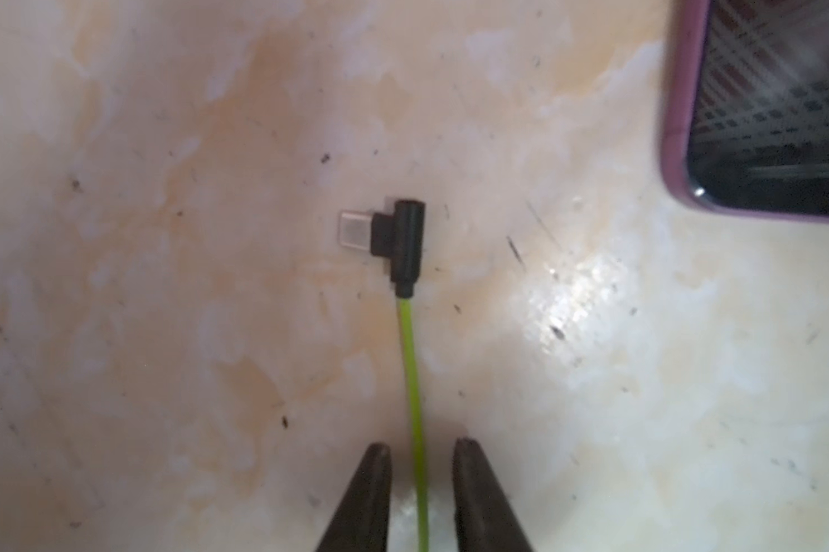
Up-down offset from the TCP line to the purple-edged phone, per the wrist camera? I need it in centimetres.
On the wrist cam picture, the purple-edged phone is away from where the fingers aim, vertically, by 7.8 cm up.

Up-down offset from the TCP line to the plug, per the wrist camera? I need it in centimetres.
On the wrist cam picture, the plug is away from where the fingers aim, vertically, by 5.1 cm up.

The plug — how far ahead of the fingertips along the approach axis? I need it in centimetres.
The along-axis distance from the fingertips to the plug works out to 1.8 cm.

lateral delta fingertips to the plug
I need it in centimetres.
The lateral offset of the plug from the gripper fingertips is 0.7 cm left.

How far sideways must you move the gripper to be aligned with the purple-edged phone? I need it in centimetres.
In the left-right direction, the purple-edged phone is displaced from the claw by 8.0 cm right.

